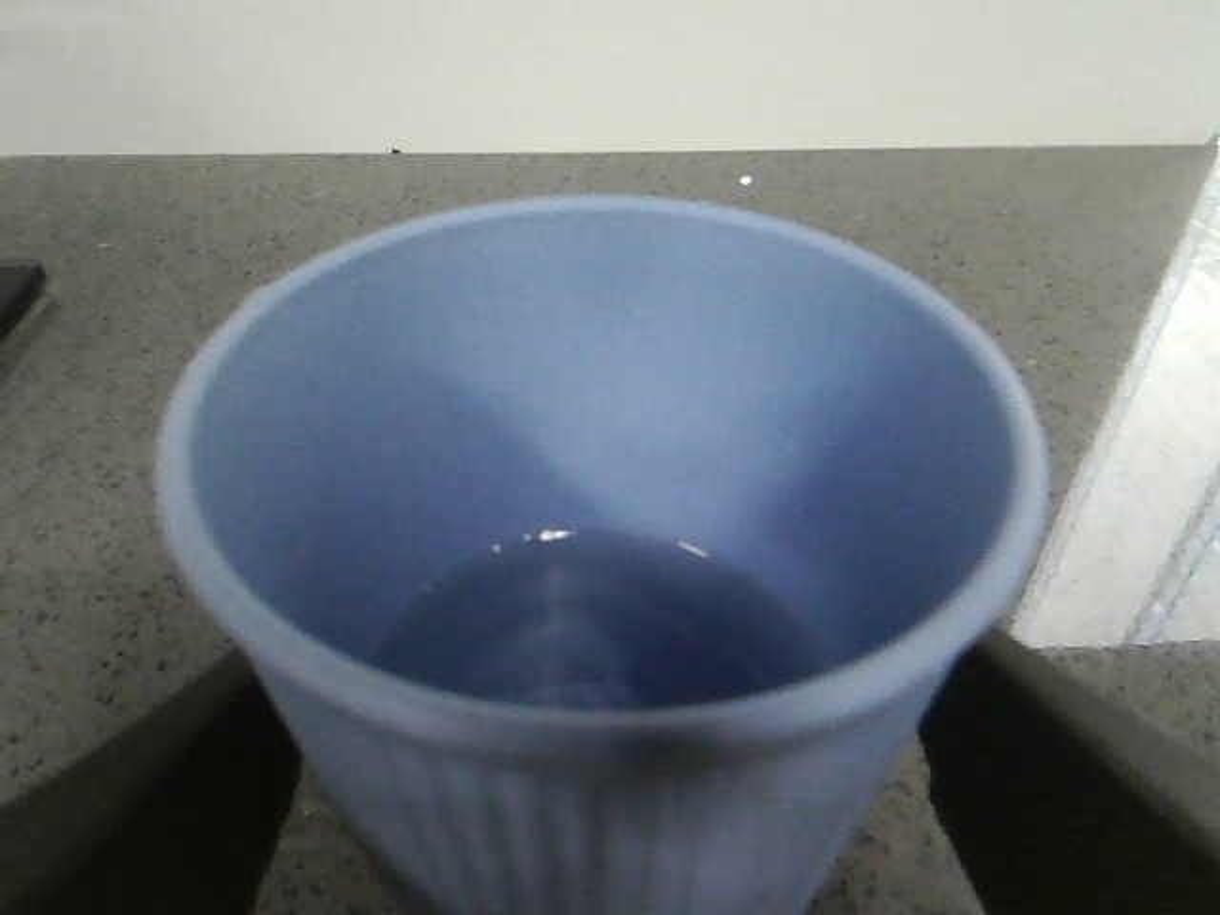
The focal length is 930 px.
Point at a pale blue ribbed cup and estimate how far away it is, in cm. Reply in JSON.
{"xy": [713, 376], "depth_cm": 12.6}
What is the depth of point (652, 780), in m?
0.06
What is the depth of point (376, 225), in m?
0.34
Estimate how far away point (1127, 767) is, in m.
0.08
